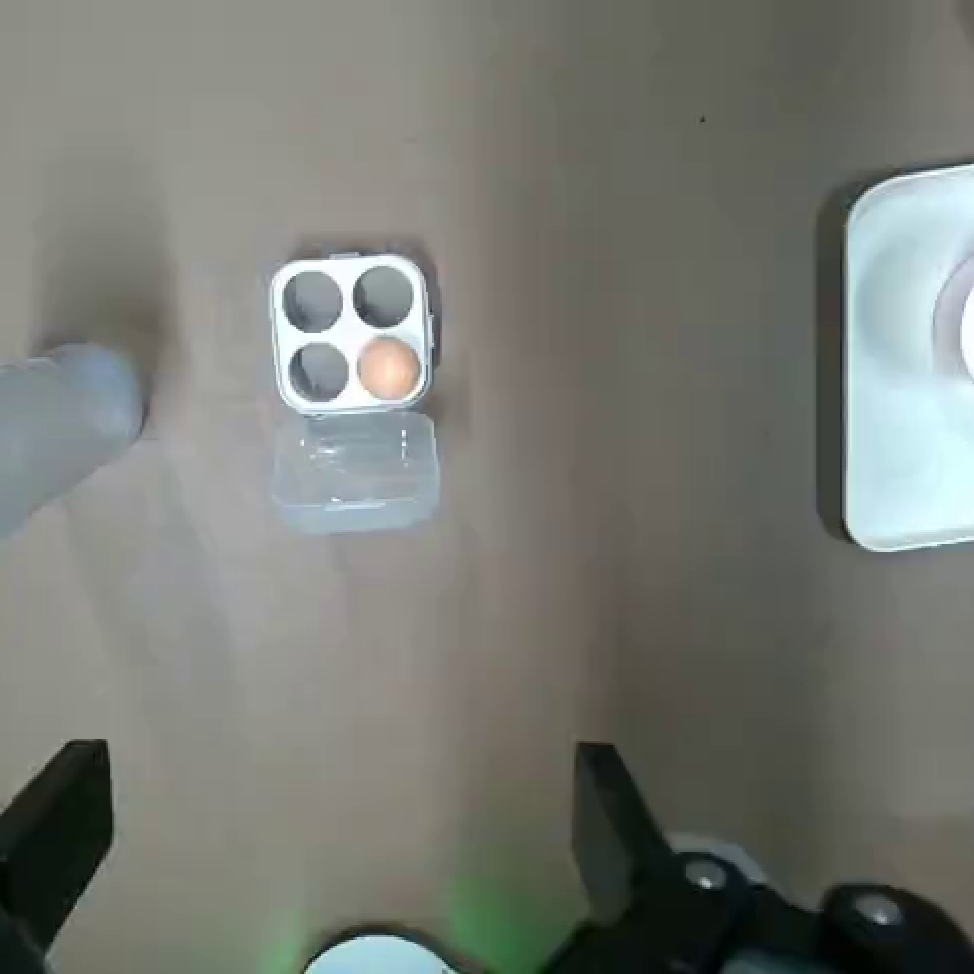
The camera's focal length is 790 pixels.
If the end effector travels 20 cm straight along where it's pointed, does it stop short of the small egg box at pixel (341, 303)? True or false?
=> True
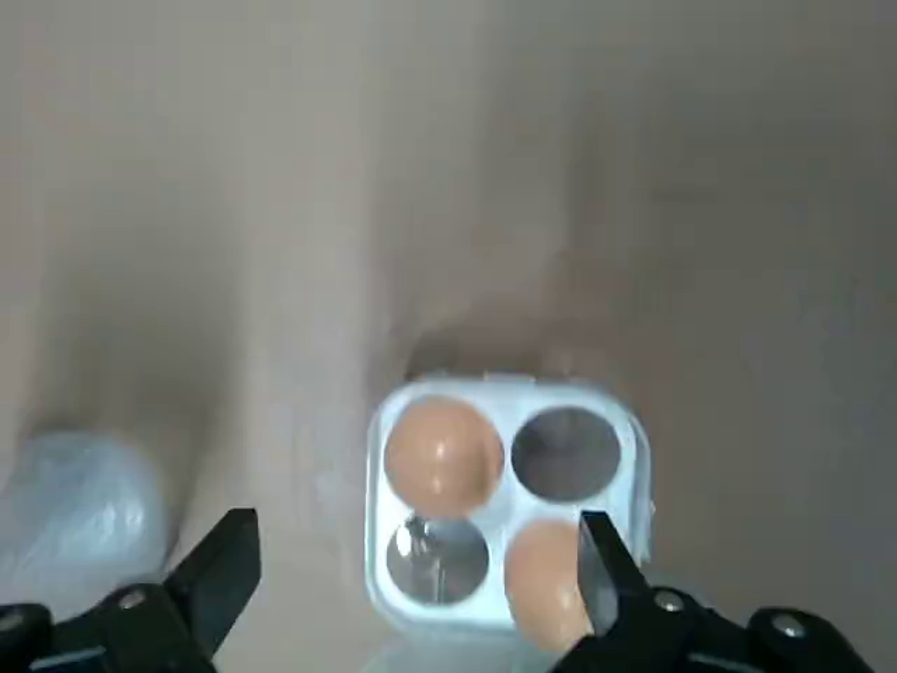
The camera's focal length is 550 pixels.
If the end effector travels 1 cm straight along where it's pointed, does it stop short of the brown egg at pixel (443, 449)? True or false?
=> True
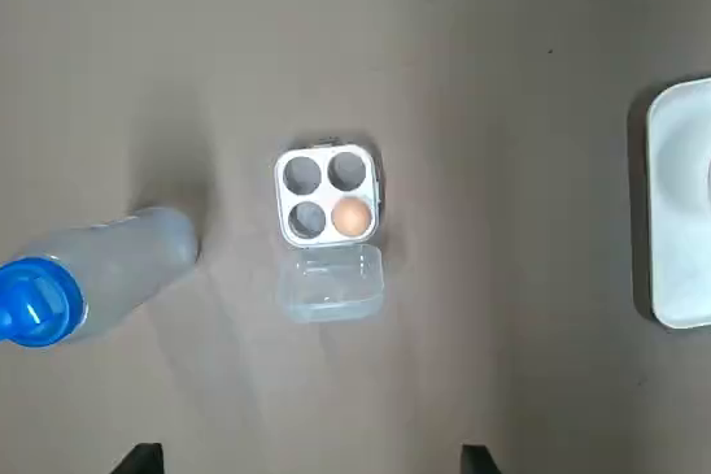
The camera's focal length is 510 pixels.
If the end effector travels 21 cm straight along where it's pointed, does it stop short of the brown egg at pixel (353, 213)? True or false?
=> True
